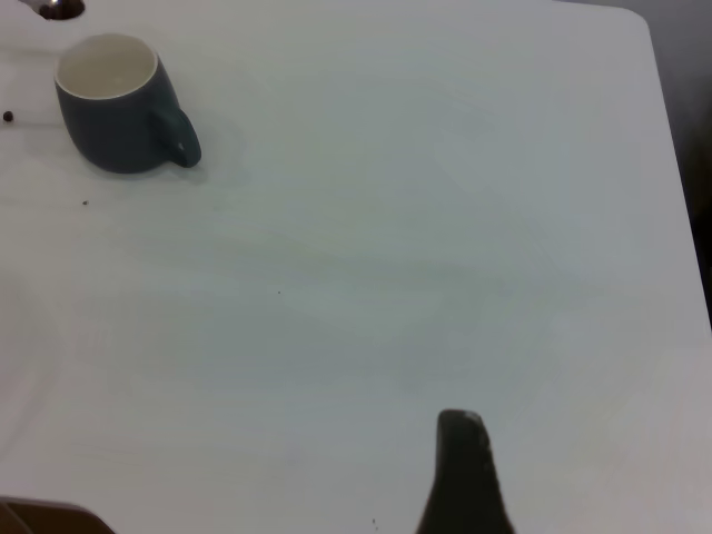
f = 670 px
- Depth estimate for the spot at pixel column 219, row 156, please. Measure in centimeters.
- 61 centimeters
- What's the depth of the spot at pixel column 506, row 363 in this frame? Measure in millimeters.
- 515 millimeters
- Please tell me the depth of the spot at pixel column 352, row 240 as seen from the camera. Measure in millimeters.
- 570 millimeters
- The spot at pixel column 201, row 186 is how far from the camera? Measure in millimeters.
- 596 millimeters
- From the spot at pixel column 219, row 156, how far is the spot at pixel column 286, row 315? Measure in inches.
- 7 inches
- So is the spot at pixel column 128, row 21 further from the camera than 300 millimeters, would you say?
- yep
